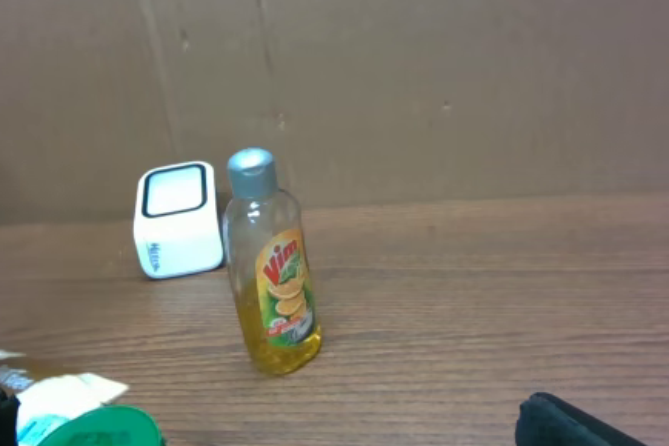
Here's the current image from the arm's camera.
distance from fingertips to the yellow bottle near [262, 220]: 23.9 centimeters
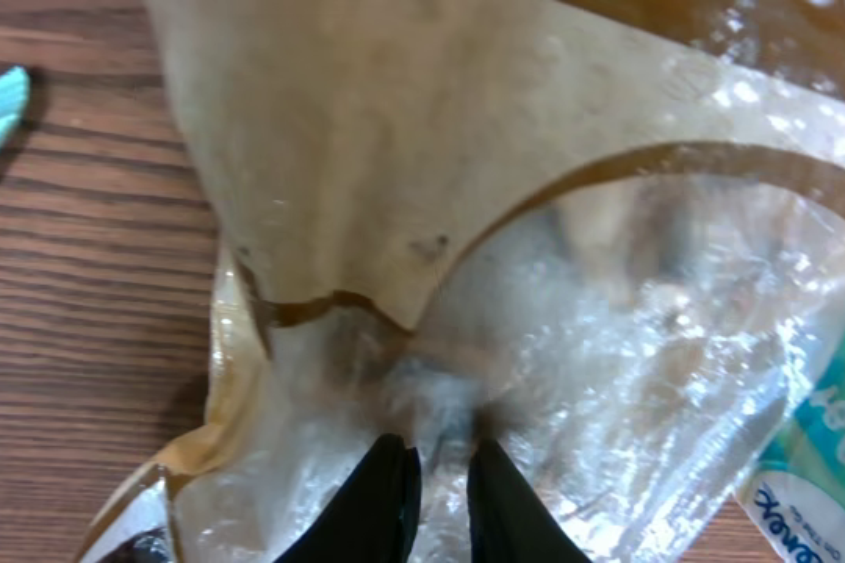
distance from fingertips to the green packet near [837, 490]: 8.7 centimeters
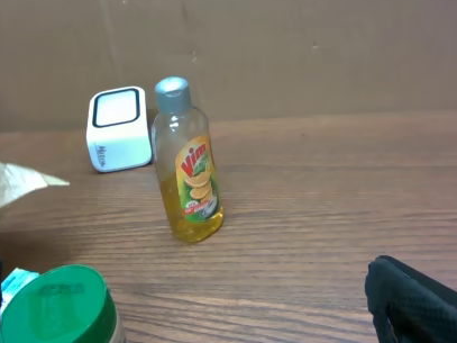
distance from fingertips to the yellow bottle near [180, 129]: 23.9 centimeters
